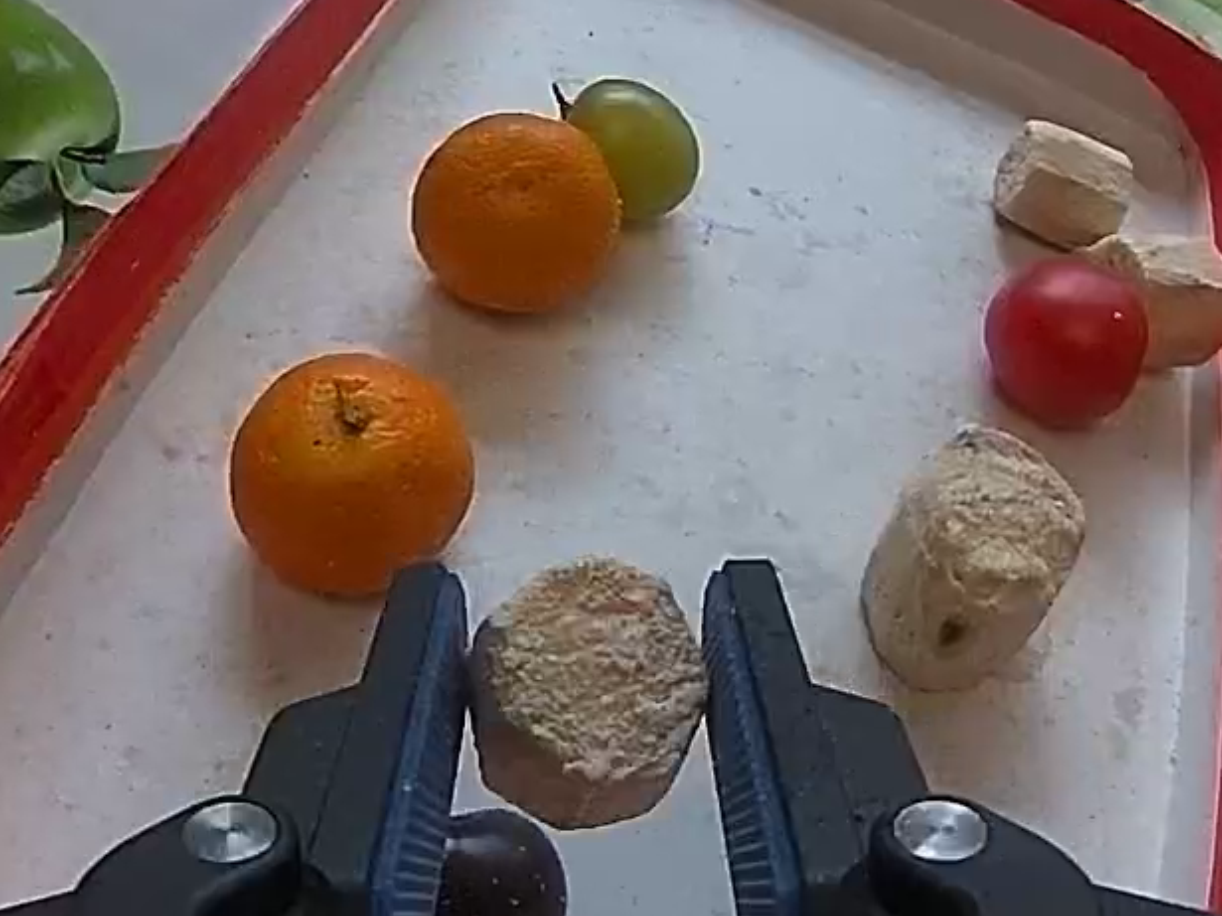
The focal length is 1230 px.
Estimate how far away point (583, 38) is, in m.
0.273
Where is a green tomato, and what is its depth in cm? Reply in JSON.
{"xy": [642, 150], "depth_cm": 22.9}
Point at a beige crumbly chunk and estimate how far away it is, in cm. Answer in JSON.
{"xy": [585, 712], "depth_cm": 11.2}
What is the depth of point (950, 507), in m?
0.184
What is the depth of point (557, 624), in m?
0.116
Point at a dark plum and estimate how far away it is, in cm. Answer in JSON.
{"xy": [495, 905], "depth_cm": 13.7}
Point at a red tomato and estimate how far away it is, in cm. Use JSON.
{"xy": [1064, 342], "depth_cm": 21.8}
